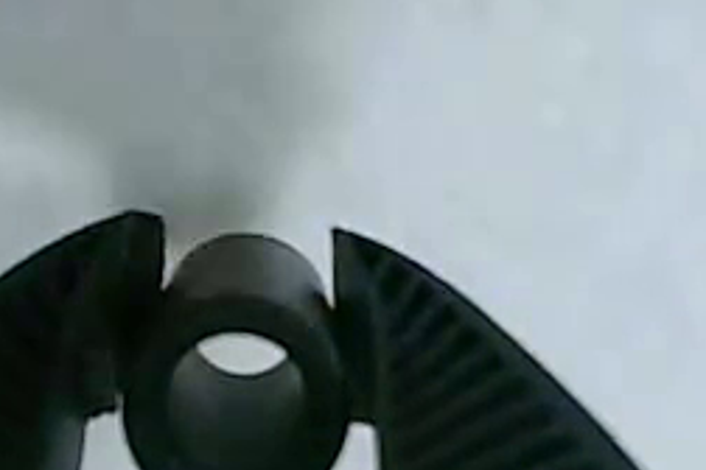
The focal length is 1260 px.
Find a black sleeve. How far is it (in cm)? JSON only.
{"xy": [239, 381], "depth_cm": 12.7}
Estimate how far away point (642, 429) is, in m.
0.163
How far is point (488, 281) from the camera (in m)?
0.153
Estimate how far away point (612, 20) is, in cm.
13.7
